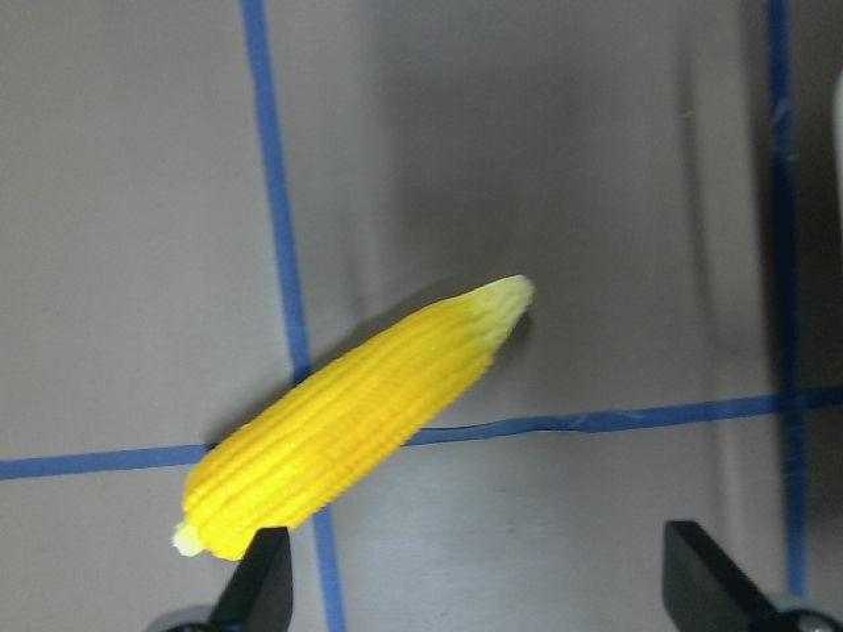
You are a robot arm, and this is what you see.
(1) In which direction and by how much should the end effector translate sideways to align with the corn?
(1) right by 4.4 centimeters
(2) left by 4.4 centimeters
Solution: (2) left by 4.4 centimeters
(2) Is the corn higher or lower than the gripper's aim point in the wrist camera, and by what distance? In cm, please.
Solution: Up by 0.5 centimeters.
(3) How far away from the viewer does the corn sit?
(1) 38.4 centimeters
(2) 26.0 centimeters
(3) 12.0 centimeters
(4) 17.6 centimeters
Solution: (2) 26.0 centimeters
